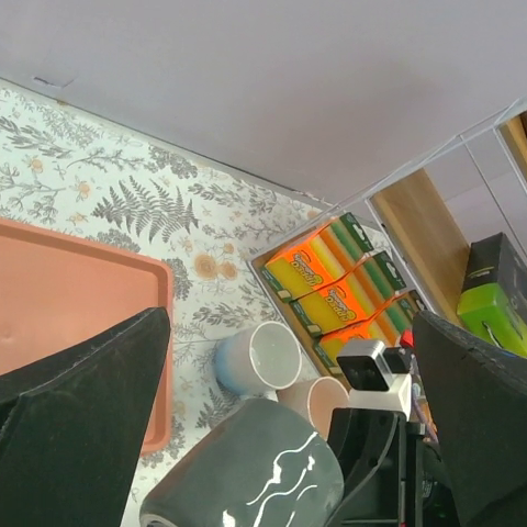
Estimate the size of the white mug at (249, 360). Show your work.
True size ~ 11.5 cm
Edge pixels: (215, 369), (298, 349)
Apparent size = sqrt((298 - 215)**2 + (369 - 349)**2) = 85 px
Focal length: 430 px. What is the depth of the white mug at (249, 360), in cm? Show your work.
Depth = focal length * true size / apparent size = 430 * 11.5 / 85 = 58.2 cm
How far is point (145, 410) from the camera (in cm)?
12.7
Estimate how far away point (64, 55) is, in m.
0.52
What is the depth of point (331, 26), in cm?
53.5
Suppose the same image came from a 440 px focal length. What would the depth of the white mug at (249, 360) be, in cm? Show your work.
Depth = focal length * true size / apparent size = 440 * 11.5 / 85 = 59.5 cm
